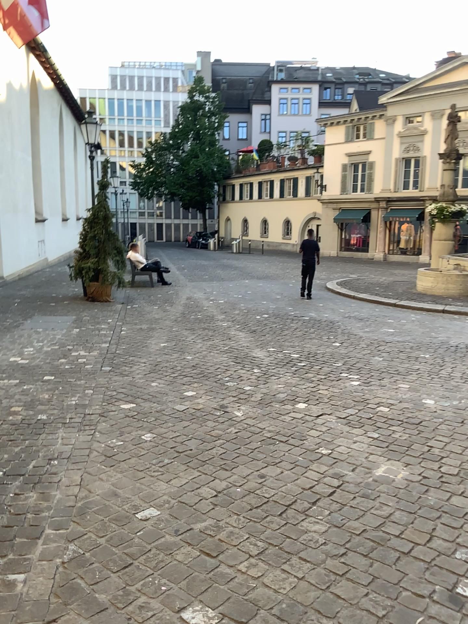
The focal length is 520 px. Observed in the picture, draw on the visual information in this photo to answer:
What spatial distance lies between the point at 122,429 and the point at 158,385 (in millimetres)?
1090

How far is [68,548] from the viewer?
2148 millimetres

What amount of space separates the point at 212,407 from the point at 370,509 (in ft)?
5.84

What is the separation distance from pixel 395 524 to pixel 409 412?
1.69 meters

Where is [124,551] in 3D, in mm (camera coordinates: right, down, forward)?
(-447, 1011, 2135)

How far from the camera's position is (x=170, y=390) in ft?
14.7

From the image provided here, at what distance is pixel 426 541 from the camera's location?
223 cm

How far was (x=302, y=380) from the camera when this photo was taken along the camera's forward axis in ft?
15.8

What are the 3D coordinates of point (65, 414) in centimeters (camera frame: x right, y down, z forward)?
(-123, 81, 382)

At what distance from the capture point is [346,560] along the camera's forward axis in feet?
6.86

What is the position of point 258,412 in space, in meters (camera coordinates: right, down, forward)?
(0.19, 0.81, 3.95)

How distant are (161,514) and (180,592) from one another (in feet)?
1.85

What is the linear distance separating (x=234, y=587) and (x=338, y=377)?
315cm

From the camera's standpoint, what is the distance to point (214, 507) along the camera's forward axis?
250 centimetres

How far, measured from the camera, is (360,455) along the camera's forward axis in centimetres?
313

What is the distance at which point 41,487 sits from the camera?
8.81ft

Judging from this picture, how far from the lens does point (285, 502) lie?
2561mm
